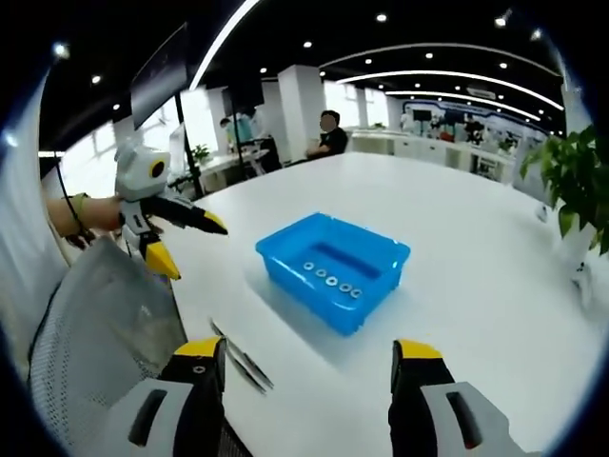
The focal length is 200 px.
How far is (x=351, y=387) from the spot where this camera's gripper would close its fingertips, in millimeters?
76

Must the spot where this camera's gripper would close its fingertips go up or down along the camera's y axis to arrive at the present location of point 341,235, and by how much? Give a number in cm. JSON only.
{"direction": "up", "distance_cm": 7.5}

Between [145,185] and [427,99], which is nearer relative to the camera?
[145,185]

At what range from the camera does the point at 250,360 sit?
176mm

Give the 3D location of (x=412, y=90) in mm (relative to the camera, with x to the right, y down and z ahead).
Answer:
(3167, -4642, 4130)

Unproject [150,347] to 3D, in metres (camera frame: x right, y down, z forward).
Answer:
(-0.212, 0.138, 0.184)

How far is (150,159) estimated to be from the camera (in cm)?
17.5

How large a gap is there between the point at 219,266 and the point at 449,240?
1.356ft

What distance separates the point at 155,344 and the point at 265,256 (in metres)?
0.204

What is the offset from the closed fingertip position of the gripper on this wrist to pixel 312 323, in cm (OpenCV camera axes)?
(0.2, 2.5, 8.7)

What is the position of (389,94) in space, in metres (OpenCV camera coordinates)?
(2.682, -4.898, 4.829)

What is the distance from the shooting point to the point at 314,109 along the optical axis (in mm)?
3308

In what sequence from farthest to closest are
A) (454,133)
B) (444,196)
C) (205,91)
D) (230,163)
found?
(454,133), (205,91), (230,163), (444,196)

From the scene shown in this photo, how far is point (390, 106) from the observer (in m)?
5.017

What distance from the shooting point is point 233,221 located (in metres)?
0.477

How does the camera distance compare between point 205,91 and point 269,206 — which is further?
point 205,91

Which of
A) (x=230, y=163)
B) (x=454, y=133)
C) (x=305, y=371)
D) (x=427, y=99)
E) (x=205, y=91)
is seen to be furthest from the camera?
(x=427, y=99)

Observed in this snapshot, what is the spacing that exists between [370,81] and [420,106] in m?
1.741

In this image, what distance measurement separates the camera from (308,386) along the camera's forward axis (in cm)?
15.1

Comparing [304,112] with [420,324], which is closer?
[420,324]

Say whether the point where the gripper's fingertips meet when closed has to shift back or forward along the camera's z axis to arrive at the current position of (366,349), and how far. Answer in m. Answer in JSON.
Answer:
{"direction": "forward", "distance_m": 0.049}

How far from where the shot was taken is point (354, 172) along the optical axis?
2.380ft

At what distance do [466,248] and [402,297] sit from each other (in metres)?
0.177

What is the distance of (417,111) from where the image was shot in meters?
3.520

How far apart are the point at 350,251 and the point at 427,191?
0.391 meters

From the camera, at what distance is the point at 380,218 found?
0.395 metres

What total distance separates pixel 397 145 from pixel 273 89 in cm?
318.7
